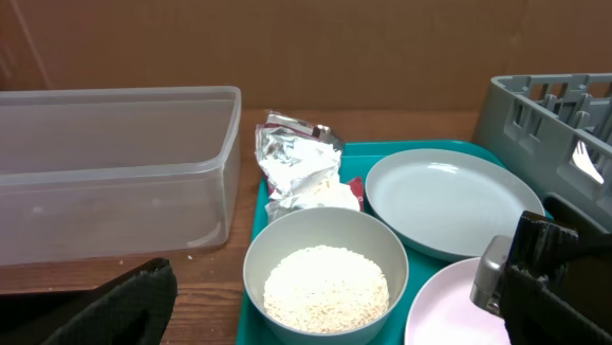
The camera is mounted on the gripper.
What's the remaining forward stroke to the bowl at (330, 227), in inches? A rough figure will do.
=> 7 in in the pointing direction.
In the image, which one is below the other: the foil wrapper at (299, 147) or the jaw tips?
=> The jaw tips appear below the foil wrapper at (299, 147) in the image.
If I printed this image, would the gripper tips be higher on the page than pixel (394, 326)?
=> Yes.
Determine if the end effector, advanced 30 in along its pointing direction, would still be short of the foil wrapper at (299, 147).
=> no
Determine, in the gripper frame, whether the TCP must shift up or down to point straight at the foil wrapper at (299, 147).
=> You'd move down.
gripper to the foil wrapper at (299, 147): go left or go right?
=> Should be left.
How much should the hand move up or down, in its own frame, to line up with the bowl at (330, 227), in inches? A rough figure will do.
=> Move the gripper 5 in down.
